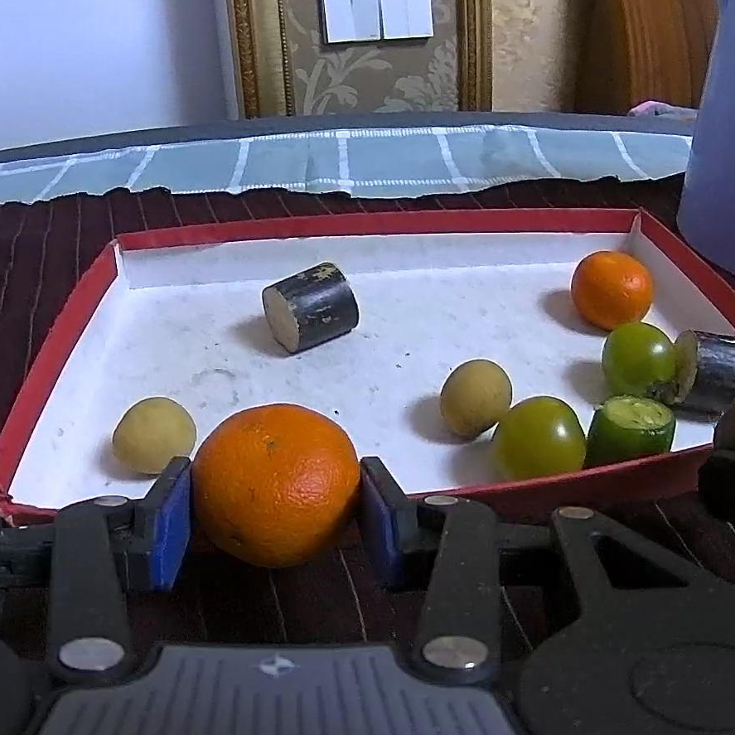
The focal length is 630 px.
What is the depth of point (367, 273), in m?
0.341
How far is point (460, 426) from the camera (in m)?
0.226
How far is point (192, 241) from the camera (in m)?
0.333
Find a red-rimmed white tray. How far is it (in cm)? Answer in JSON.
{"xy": [163, 315], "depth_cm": 32.3}
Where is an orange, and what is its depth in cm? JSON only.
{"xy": [278, 468], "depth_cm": 13.4}
